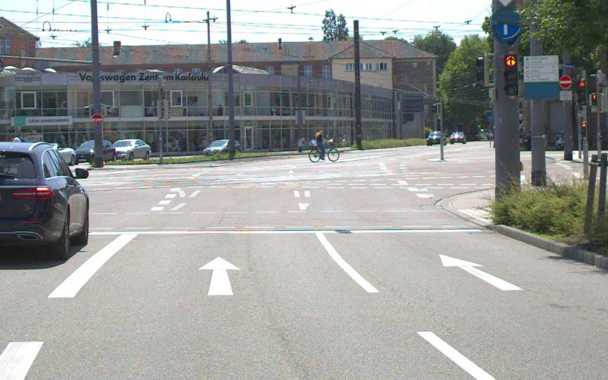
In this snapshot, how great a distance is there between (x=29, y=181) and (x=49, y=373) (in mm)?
8415

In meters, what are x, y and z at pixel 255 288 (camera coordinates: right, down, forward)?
(-0.50, 1.01, 15.35)

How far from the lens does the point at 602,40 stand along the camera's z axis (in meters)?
20.2

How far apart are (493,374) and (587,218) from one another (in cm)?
1354

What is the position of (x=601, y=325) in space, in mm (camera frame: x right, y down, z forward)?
(2430, 1101, 12093)

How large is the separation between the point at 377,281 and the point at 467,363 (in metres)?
5.87

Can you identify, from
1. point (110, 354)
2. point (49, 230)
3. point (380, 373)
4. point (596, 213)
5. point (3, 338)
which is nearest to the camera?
point (380, 373)

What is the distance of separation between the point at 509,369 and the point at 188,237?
13668 millimetres

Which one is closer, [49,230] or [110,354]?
[110,354]

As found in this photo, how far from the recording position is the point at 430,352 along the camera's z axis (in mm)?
10682

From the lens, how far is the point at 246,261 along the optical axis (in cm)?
1861

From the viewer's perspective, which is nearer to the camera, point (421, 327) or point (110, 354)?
point (110, 354)

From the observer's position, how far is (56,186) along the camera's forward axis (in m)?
17.8

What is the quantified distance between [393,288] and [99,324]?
4128 mm

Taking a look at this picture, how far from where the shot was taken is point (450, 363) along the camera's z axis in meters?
10.2

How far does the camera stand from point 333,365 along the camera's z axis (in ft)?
33.2

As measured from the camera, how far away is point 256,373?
9.77m

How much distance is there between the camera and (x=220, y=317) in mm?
12677

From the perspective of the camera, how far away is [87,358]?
10.3 m

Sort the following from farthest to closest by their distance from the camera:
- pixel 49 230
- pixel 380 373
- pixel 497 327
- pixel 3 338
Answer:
pixel 49 230, pixel 497 327, pixel 3 338, pixel 380 373

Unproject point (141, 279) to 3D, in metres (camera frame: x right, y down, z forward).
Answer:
(-1.78, 0.97, 16.15)

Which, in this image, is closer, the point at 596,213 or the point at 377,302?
the point at 377,302

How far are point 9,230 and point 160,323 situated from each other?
5.68m
